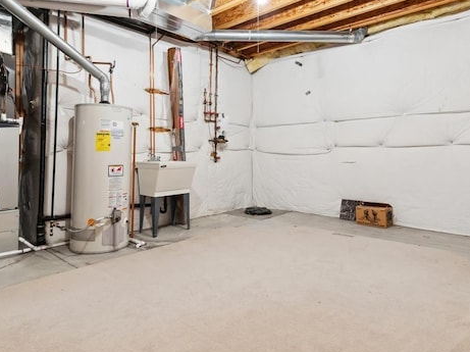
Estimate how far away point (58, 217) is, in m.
3.095
